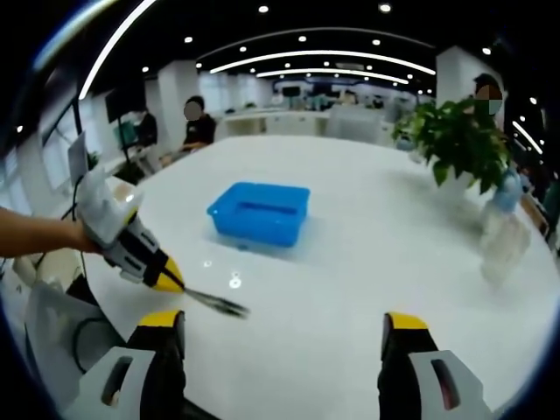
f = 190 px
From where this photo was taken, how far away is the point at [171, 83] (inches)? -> 92.7 inches
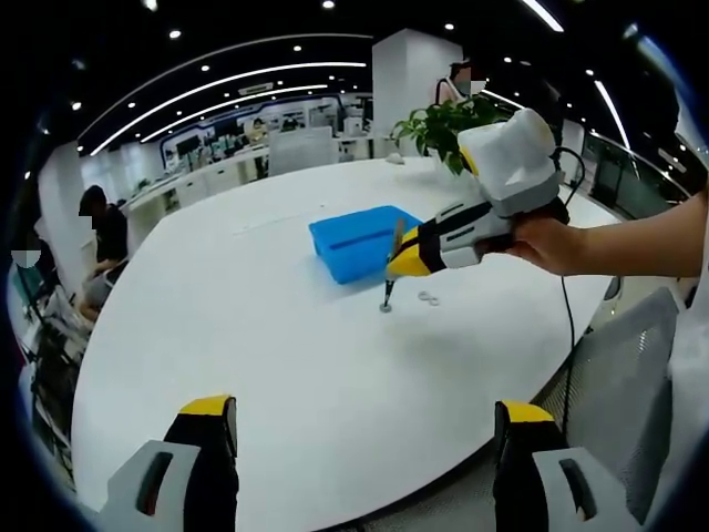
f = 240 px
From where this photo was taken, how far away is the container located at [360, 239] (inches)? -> 16.7 inches
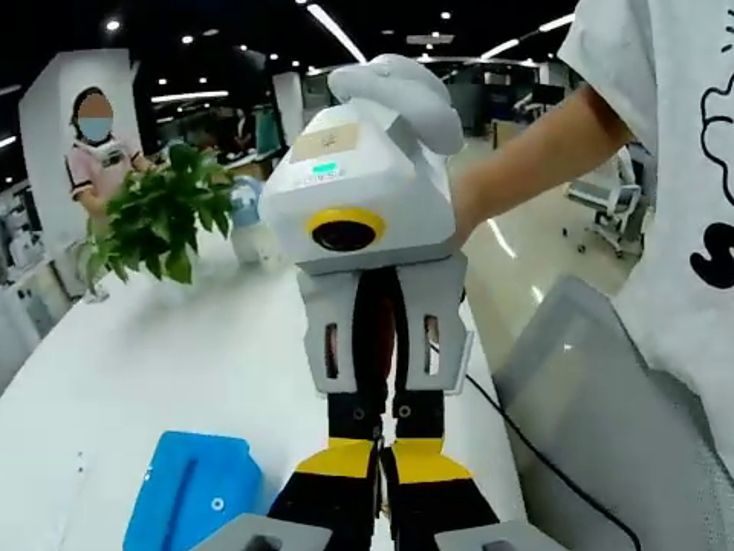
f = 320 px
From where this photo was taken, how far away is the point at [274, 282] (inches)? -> 26.1 inches
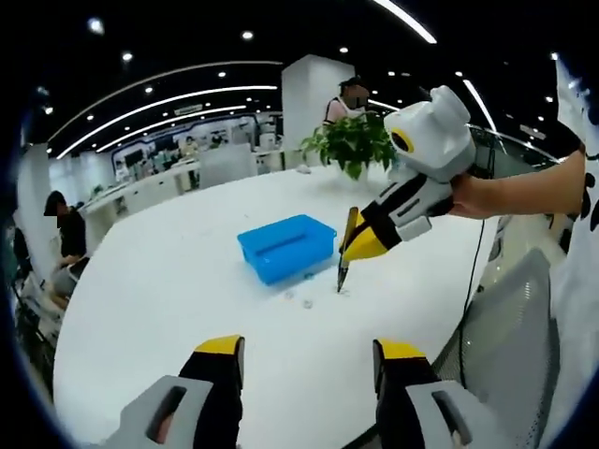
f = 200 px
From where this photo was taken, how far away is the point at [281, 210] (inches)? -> 24.6 inches
